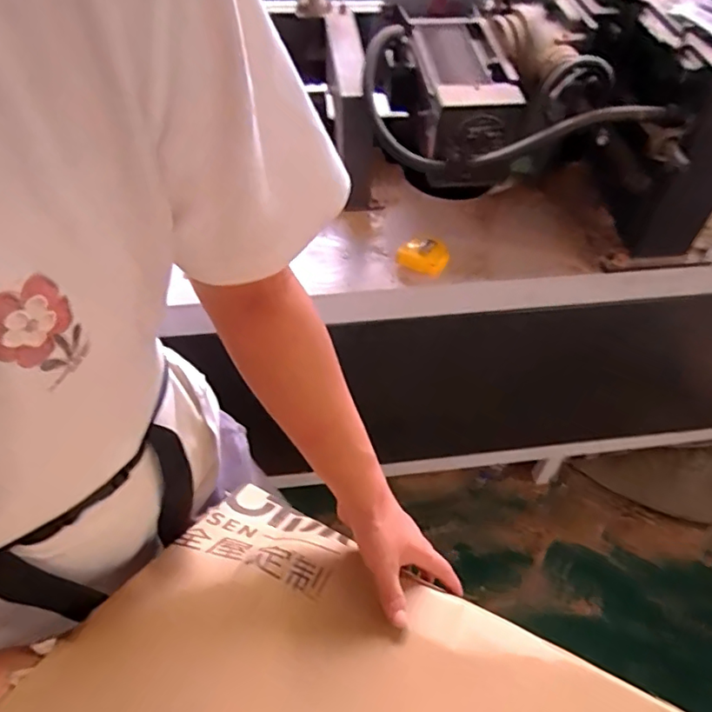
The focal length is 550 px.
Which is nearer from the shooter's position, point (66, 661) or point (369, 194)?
point (66, 661)

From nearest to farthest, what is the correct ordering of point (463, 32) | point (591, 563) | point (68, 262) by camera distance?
point (68, 262), point (463, 32), point (591, 563)

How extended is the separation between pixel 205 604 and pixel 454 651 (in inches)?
9.25

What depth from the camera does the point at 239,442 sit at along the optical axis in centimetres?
70.1

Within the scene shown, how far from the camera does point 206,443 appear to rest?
606mm

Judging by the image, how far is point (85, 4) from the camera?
199 millimetres

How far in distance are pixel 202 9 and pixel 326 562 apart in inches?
17.95

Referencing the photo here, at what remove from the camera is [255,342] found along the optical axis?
46.3 centimetres

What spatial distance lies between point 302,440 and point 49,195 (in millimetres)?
326

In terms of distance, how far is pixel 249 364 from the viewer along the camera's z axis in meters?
0.48

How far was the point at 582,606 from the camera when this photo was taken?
1.31m

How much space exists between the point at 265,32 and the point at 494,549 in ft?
4.51

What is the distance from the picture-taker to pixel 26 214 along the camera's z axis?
8.78 inches

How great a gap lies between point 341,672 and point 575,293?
71.9 cm

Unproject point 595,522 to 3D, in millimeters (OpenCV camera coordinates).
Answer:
(663, 463, 1438)

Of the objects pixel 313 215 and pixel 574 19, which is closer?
pixel 313 215

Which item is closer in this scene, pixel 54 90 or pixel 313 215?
pixel 54 90

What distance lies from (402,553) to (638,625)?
117.1 centimetres

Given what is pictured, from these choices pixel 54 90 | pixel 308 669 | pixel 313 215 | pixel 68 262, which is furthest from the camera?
pixel 308 669

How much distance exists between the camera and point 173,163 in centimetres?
26.1

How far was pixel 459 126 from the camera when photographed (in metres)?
0.83

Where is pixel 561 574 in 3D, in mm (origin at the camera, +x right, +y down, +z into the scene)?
(537, 572, 1354)

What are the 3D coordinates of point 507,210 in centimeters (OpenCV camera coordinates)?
(28.1, -26.2, 102.8)
